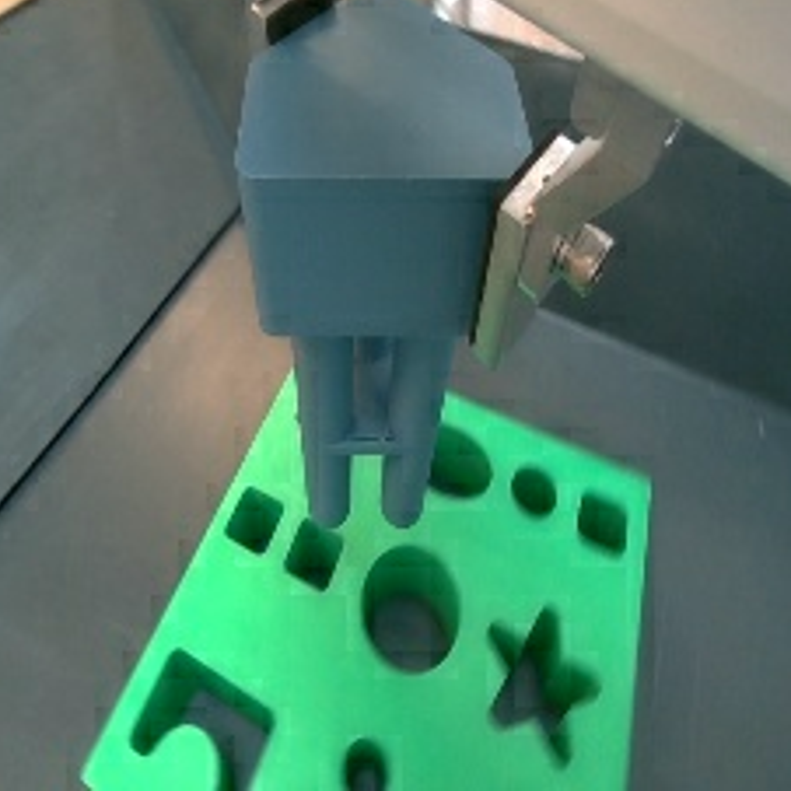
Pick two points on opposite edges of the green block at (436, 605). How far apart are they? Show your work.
Real size: about 24.2 cm
Endpoints: (181, 585), (638, 622)
Apparent size = sqrt((638 - 181)^2 + (622 - 585)^2) = 458 px
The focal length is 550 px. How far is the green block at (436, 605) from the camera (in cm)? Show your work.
Depth = focal length * real size / apparent size = 550 * 24.2 / 458 = 29.1 cm
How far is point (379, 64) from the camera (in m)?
0.13
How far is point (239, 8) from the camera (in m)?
0.48
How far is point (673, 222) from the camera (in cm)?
38.9
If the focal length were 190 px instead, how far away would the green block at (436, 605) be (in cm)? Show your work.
Depth = focal length * real size / apparent size = 190 * 24.2 / 458 = 10.0 cm
